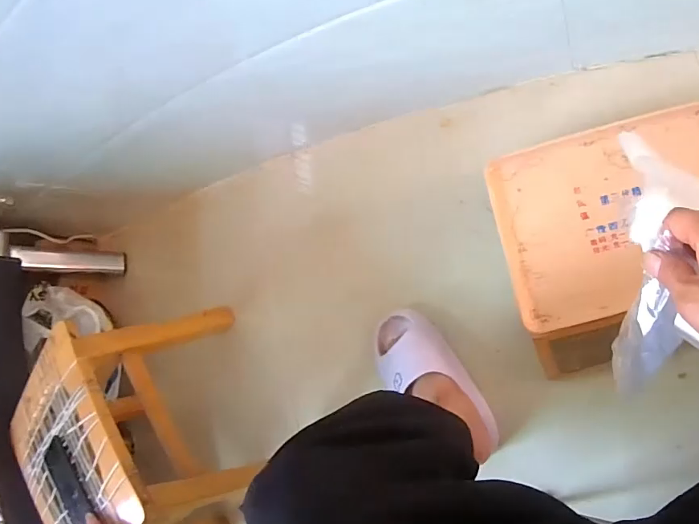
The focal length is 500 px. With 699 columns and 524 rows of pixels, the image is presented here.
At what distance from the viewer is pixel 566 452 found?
621 millimetres

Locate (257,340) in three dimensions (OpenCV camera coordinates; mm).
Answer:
(-177, 144, 924)

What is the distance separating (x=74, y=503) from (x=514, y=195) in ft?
2.49

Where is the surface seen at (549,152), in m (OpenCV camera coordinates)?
(0.248, -0.142, 0.581)

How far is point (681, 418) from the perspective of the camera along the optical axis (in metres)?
0.57

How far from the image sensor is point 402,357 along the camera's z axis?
71.4 cm

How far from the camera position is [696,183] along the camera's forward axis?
0.31 meters

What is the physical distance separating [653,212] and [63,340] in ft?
2.29

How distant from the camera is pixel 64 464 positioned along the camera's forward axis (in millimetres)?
593

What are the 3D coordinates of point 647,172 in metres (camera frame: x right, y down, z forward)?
(0.211, -0.068, 0.308)

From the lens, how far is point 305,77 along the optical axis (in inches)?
26.53

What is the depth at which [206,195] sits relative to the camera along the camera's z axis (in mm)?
1014

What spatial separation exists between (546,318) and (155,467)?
943mm

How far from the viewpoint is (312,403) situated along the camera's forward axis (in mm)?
843

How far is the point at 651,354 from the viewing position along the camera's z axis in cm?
30.2
